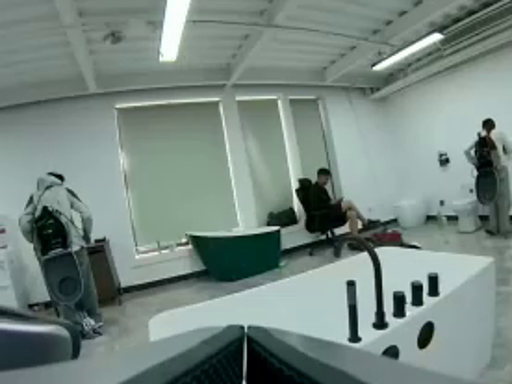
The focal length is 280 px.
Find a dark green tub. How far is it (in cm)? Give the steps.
Position in the image: (232, 247)
Endpoints: (198, 257), (280, 251)
Size in pixels = sqrt((280 - 198)^2 + (257 - 251)^2) = 82 px
Real size ≈ 106.1 cm
Depth = focal length * real size / size in pixels = 280 * 106.1 / 82 = 362.3 cm
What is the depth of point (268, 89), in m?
4.491
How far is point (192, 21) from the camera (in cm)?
246.2
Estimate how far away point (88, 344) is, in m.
2.088
